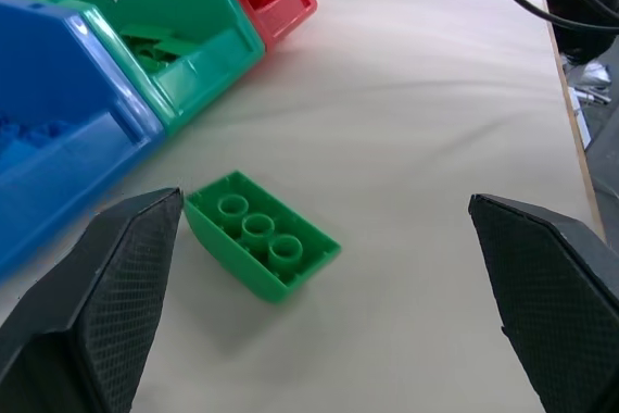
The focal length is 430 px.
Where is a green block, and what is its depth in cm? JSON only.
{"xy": [255, 236], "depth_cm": 16.6}
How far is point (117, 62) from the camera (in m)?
0.192
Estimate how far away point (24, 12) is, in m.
0.189
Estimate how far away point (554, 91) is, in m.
0.356
